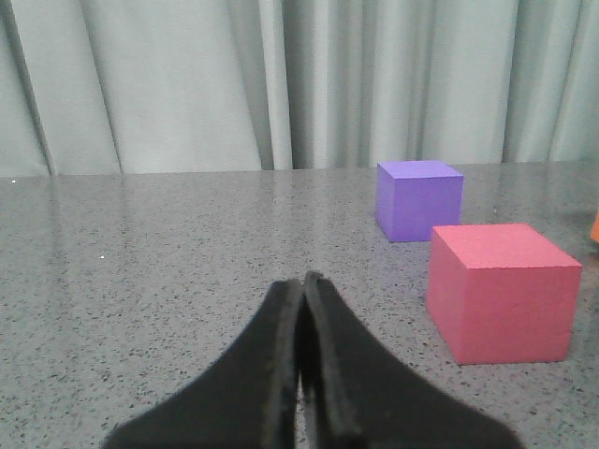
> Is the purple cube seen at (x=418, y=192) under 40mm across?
no
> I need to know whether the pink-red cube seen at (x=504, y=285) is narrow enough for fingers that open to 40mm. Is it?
no
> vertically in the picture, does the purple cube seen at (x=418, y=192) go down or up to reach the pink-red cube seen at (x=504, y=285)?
down
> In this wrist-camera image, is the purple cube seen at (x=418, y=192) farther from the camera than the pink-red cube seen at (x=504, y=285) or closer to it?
farther
